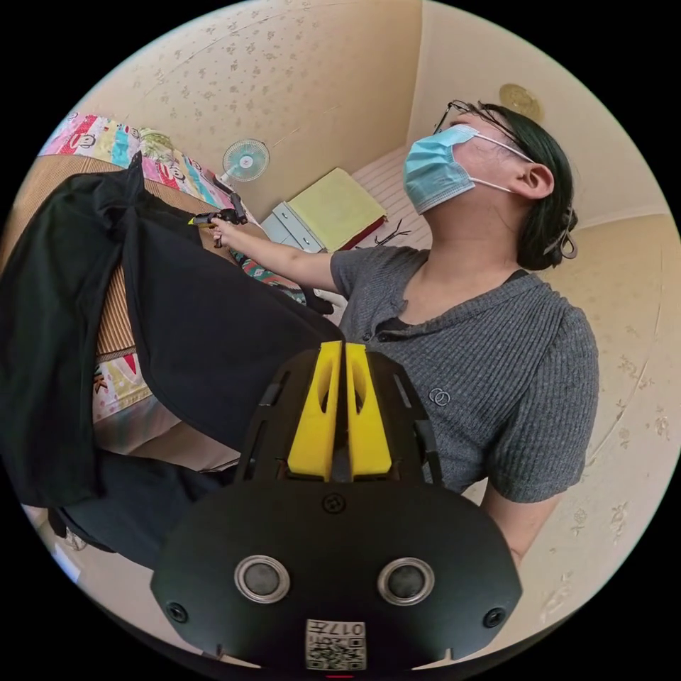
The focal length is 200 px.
Please estimate how far point (309,197) lies from point (301,201). (Unit: metres) Reply in plain English.
Answer:
As the crow flies, point (309,197) to point (301,201) is 0.11 meters.
Which has more distance from the camera: point (301,201) or point (189,226)? Reply in plain English.
Answer:
Of point (189,226) and point (301,201), the camera is farther from point (301,201).
Estimate the camera's range to point (364,167). (Unit: metres) Reply in plain English.
Answer:
Measured from the camera, point (364,167) is 2.28 meters away.
What is the depth value of point (386,176) in metres? Reply in plain English.
Answer:
In camera coordinates, point (386,176) has a depth of 2.30 meters.
What's the depth to point (334,220) in metres? Reply in plain English.
Answer:
Relative to the camera, point (334,220) sits at a depth of 2.21 meters.
